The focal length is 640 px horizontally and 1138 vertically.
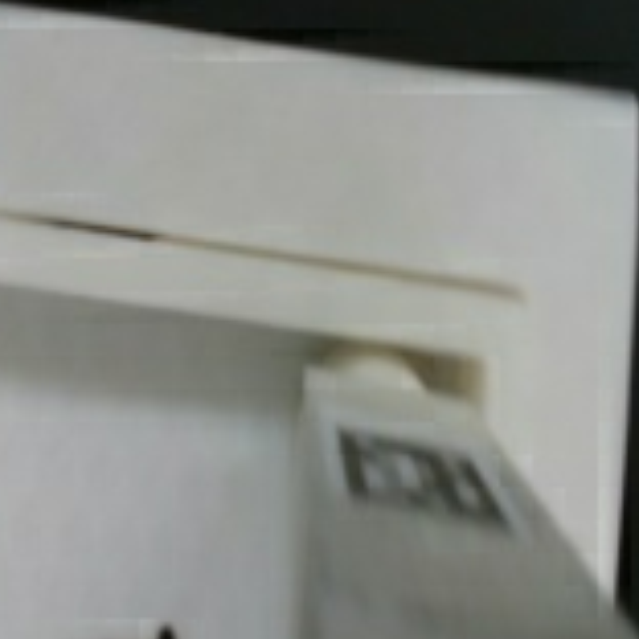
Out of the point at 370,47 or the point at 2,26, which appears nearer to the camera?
the point at 2,26

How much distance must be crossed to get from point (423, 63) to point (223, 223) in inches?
2.08

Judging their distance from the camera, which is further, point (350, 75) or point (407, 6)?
point (407, 6)

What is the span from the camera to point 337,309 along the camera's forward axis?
0.381 feet

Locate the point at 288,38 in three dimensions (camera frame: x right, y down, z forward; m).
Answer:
(-0.007, -0.034, 0.141)

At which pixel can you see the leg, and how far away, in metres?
(423,514), 0.076 metres

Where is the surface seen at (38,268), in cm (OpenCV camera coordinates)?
(-4.9, -0.5, 11.5)

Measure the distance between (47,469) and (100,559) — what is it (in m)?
0.016

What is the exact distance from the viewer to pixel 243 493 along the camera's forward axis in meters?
0.144

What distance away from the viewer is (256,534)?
0.475 feet

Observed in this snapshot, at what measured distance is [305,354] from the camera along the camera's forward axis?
0.142 m

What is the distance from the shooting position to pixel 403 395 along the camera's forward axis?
0.386 ft

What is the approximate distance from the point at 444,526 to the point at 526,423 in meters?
0.048

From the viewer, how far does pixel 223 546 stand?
0.475 ft

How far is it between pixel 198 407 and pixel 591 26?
0.323 feet

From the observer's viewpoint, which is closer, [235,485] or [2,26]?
[2,26]

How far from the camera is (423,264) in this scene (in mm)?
115

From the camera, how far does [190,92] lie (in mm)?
113
